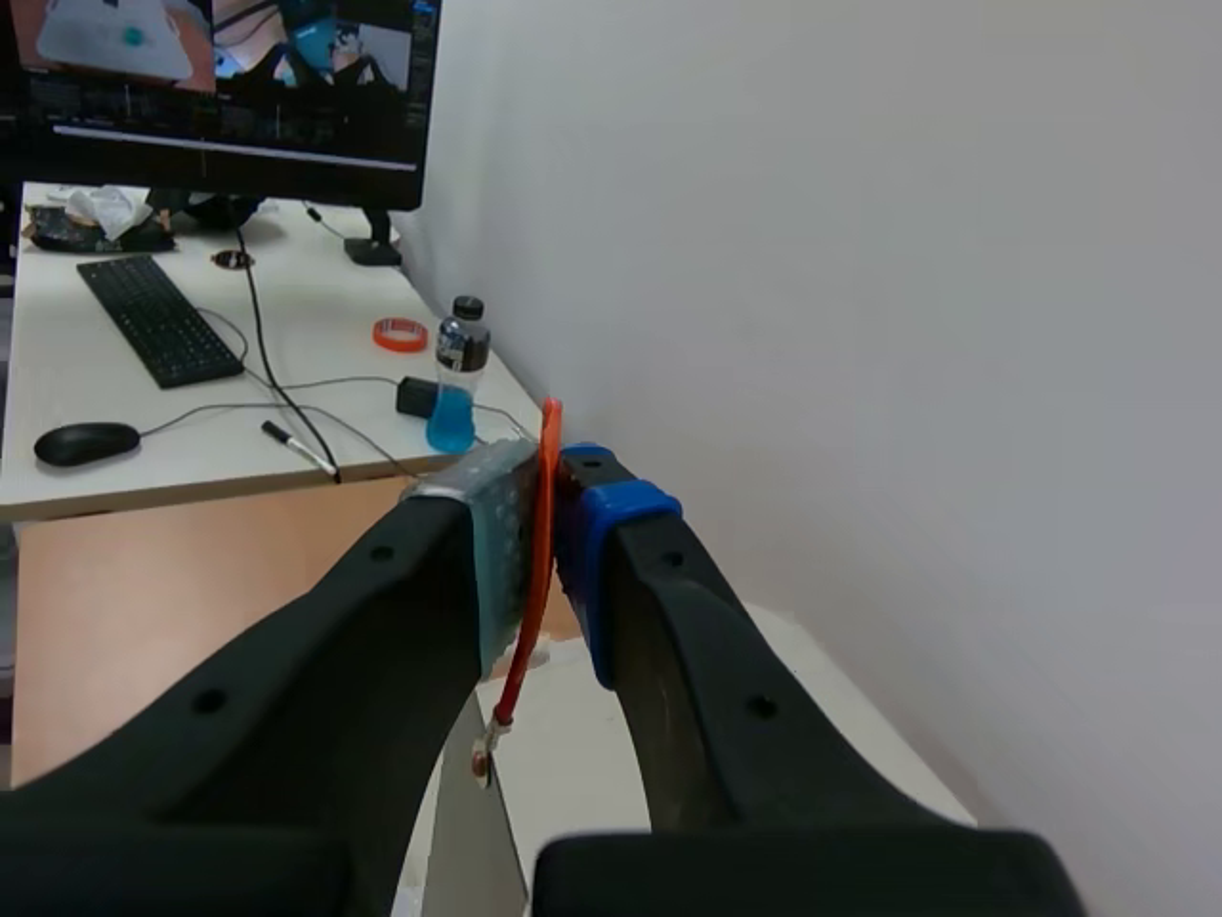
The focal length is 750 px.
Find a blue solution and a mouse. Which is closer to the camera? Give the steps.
Blue solution: pixel (451, 425), depth ≈ 104.9 cm
Mouse: pixel (79, 444), depth ≈ 85.6 cm
Comparison: 85.6 < 104.9
Closer to the camera: mouse
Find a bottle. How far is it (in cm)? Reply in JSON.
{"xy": [464, 339], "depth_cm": 95.9}
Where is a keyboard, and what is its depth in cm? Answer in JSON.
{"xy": [172, 339], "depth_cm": 108.3}
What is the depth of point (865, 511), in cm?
72.3
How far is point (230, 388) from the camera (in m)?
1.04
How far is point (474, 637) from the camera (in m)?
0.10
